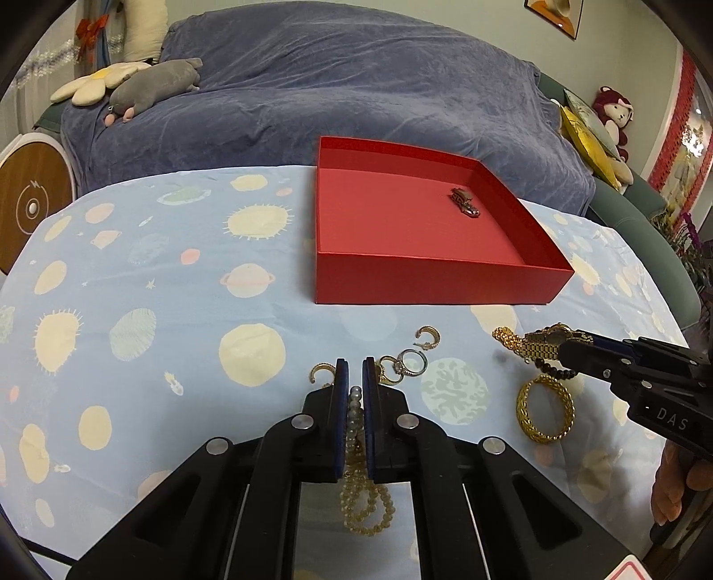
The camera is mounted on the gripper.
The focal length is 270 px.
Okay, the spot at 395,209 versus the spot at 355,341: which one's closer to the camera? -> The spot at 355,341
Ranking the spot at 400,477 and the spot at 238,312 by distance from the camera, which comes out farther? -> The spot at 238,312
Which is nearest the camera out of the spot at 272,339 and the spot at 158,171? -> The spot at 272,339
